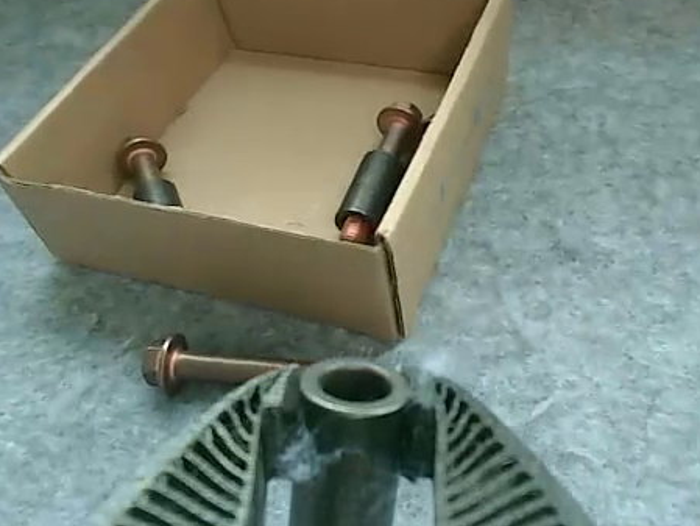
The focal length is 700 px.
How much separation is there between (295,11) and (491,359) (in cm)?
19.8

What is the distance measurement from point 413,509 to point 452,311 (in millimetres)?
71

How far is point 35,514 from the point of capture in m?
0.222

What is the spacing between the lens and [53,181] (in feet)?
0.912

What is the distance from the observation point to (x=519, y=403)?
220mm

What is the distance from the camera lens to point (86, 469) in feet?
0.754

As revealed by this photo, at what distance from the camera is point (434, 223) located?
0.246 meters

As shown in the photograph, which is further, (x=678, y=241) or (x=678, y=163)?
(x=678, y=163)

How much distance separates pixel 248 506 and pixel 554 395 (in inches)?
5.85

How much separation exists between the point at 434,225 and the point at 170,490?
0.551ft

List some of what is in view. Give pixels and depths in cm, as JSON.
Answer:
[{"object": "dark sleeve", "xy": [345, 462], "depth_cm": 11.0}]

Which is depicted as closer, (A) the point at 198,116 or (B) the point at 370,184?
(B) the point at 370,184

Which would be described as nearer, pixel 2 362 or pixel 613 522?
pixel 613 522

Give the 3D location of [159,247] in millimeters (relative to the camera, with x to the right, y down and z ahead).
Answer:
(-67, -6, 253)

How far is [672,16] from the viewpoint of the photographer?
33.9 centimetres

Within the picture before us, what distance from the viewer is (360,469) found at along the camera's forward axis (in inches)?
4.36

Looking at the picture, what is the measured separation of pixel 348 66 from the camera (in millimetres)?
346

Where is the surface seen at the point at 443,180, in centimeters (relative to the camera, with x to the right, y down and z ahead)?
(3.3, -2.9, 24.5)
